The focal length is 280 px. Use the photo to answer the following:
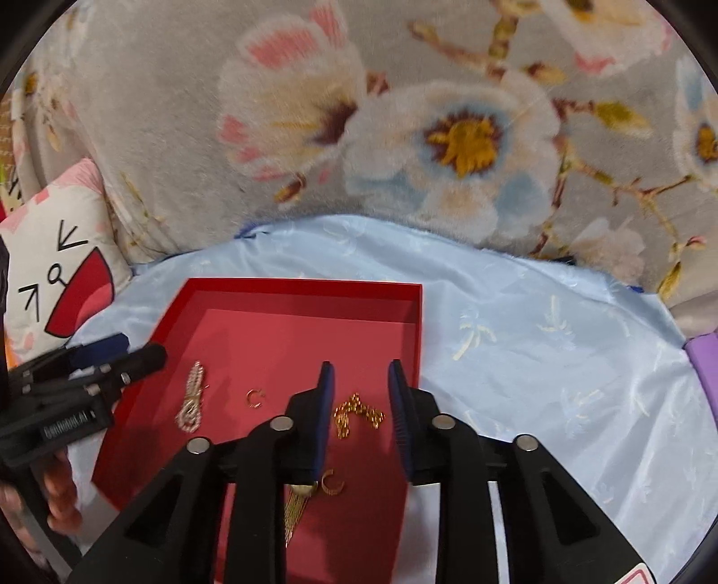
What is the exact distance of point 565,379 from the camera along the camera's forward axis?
0.603 ft

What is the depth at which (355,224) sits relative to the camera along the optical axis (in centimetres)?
29.3

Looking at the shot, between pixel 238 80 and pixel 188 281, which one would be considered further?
pixel 188 281

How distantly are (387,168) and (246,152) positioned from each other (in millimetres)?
157

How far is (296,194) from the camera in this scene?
0.298 metres

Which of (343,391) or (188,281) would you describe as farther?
(188,281)

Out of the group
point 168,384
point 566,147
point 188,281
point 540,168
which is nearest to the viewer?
point 566,147

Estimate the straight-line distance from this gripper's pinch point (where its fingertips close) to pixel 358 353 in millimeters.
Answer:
104

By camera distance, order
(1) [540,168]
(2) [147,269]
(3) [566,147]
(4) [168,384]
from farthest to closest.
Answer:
1. (2) [147,269]
2. (4) [168,384]
3. (1) [540,168]
4. (3) [566,147]

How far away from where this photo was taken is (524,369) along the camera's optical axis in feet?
0.653

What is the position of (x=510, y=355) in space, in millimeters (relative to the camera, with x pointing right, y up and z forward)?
(127, -46, 209)

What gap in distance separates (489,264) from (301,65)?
261 mm

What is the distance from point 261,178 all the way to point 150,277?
270 mm

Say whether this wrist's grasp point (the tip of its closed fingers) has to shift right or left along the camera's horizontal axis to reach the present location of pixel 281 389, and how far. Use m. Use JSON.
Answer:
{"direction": "left", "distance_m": 0.068}

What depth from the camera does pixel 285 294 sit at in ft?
0.818

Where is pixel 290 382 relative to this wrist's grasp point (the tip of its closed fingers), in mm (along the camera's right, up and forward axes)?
(-61, -31, 92)

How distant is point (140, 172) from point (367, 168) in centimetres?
34.7

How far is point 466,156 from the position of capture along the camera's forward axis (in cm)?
21.4

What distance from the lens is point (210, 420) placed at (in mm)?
200

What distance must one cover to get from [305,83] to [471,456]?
0.277 meters

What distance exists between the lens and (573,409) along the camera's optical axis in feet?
0.552

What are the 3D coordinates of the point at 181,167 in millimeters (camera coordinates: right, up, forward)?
(-238, 177, 281)

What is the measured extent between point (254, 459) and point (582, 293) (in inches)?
12.51

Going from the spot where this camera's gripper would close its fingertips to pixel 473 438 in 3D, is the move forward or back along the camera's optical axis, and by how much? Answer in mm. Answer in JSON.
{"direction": "back", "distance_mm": 60}

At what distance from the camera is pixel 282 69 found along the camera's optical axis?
175mm

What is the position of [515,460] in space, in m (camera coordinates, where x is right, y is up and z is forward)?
(0.042, -0.043, 0.058)

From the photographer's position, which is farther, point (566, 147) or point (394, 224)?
point (394, 224)
